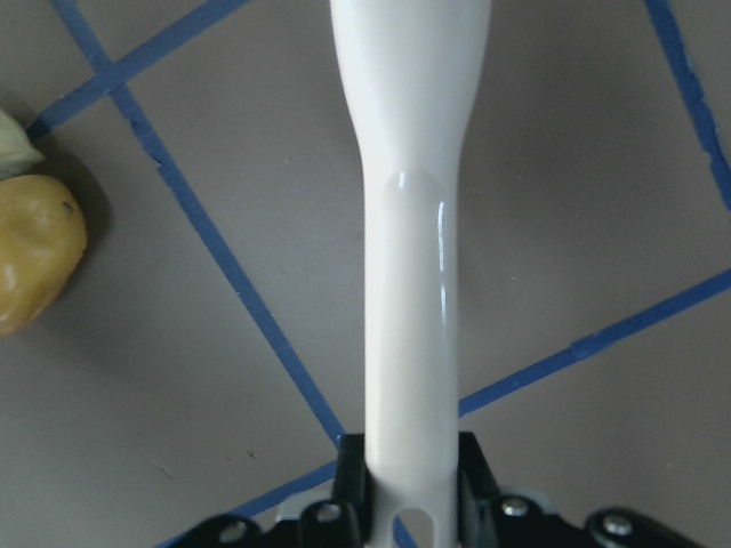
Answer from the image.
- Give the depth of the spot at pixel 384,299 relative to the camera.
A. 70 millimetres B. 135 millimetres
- B
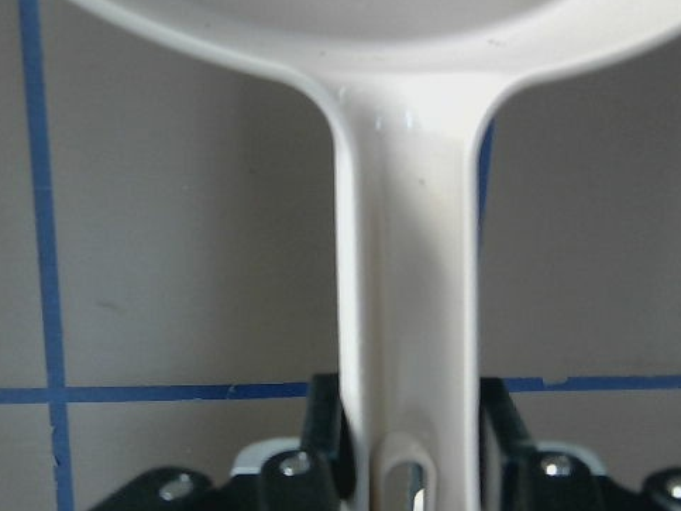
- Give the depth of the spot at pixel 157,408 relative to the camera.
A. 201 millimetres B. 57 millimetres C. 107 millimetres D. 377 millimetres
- D
